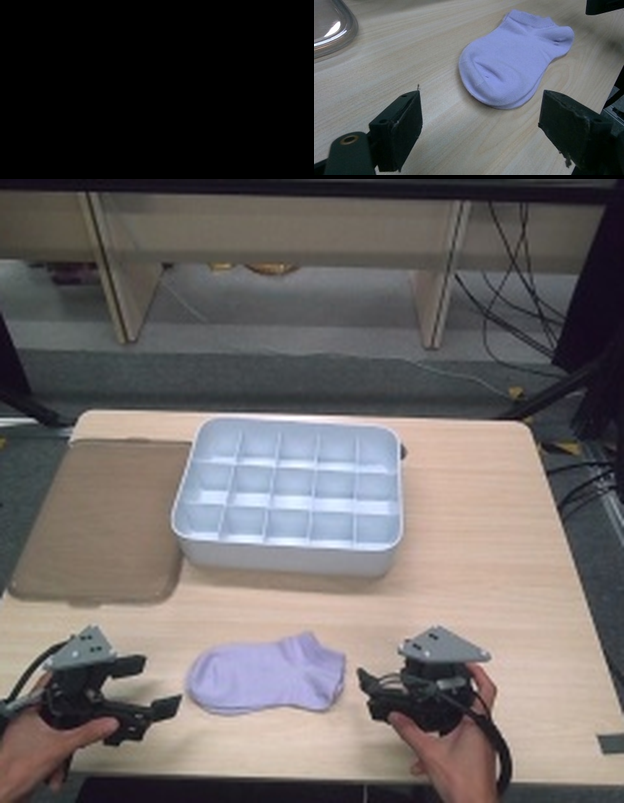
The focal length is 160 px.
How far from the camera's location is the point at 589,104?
0.617 feet

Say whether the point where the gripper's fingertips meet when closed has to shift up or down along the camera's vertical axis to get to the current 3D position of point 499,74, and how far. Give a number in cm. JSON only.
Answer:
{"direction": "up", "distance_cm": 2.1}

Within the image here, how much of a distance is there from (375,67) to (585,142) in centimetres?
15.5

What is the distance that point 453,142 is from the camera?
12.3cm

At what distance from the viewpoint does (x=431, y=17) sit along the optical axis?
0.20 metres

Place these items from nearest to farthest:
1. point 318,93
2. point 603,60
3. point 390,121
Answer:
point 390,121
point 318,93
point 603,60

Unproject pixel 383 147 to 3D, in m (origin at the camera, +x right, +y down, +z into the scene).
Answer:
(-0.033, 0.023, 0.060)

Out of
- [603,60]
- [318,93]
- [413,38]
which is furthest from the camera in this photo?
[603,60]

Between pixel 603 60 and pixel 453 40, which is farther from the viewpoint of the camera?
pixel 603 60

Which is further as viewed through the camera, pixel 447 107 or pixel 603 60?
pixel 603 60

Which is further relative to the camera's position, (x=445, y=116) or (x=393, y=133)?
(x=445, y=116)

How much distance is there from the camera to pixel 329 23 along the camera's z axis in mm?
145

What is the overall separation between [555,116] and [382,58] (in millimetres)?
147

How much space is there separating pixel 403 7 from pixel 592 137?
0.22 metres

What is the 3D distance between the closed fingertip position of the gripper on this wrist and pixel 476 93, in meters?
0.03

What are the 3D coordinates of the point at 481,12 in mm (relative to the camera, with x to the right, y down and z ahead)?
(19, -111, 232)

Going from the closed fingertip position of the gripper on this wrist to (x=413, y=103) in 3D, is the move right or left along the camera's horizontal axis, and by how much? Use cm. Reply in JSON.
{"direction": "left", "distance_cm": 3.7}

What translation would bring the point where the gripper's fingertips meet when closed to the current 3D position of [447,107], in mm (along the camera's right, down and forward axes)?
(-28, 10, 24)

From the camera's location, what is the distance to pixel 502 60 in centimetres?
18.7

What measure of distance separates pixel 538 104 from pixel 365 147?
0.16 metres

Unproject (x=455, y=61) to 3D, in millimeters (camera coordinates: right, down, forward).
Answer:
(-14, -28, 169)

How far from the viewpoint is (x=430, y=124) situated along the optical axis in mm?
126

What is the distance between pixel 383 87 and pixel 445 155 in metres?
0.07

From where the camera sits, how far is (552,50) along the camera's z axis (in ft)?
0.72

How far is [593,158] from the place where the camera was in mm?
63

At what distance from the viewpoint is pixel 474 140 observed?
0.13 metres
